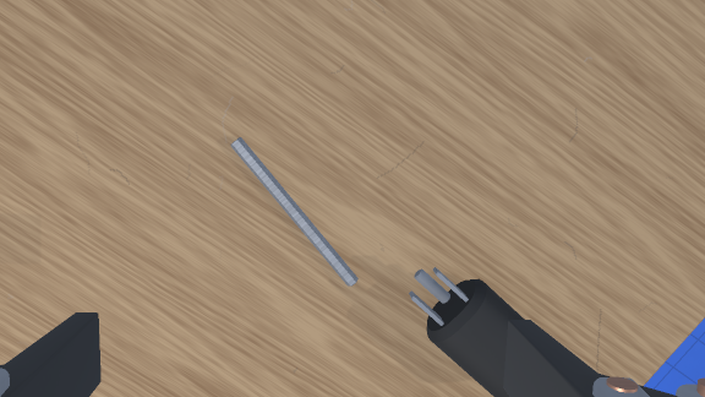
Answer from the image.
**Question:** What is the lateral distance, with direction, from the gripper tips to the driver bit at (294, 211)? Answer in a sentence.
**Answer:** Compared with the fingertips, the driver bit at (294, 211) sits off to the side by 4 mm left.

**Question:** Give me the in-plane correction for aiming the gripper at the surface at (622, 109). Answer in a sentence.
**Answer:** In its own frame, the gripper should go toward the surface at (622, 109) by 121 mm right and 55 mm up.

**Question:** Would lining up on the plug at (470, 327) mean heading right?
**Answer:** yes

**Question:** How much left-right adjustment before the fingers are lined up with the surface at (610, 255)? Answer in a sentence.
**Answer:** The lateral move that lines the hand up with the surface at (610, 255) is 122 mm right.

